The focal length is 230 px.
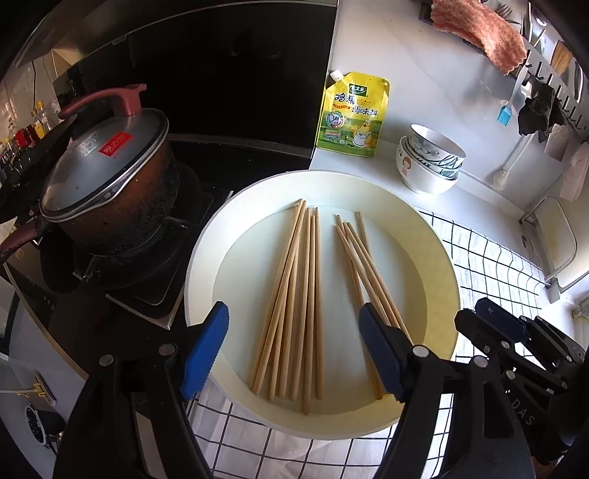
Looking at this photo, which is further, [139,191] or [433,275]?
[433,275]

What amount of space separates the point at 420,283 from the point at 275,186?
0.227 meters

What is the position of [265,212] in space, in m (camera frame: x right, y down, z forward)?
(-0.036, -0.045, 0.288)

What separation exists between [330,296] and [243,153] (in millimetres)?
315

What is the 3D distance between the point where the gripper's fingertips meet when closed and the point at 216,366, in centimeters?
10.0

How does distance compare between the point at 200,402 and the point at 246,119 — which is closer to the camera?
the point at 200,402

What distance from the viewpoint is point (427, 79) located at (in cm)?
28.1

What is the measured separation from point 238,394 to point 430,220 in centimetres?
37.7

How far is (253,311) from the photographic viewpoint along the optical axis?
23.0cm

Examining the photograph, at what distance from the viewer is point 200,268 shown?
0.204 m

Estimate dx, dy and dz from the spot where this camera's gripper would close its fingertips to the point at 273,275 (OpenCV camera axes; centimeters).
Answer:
(-2.3, -0.3, 12.4)

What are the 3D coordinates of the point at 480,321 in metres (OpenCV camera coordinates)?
(0.126, 0.050, 0.108)

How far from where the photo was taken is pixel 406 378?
6.3cm

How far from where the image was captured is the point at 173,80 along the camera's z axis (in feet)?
1.007

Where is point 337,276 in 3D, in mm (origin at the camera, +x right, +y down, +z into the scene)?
(51, 35, 261)

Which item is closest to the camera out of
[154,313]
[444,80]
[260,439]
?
[260,439]

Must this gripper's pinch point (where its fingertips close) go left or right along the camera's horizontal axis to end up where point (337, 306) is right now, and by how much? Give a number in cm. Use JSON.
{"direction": "right", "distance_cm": 4.8}

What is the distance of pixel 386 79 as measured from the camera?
1.023 ft

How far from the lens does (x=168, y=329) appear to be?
22.8 centimetres

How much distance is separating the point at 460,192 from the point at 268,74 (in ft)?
1.621

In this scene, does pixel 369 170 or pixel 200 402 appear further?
pixel 369 170

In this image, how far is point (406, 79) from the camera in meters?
0.297

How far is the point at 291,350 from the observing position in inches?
8.35

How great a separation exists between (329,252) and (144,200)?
0.727ft

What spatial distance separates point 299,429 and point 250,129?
0.463 meters

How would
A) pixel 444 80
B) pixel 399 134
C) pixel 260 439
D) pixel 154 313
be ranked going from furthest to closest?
pixel 399 134 > pixel 444 80 > pixel 154 313 > pixel 260 439

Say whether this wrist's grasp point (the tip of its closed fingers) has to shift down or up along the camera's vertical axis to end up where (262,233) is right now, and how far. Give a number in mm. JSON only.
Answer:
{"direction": "up", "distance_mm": 52}
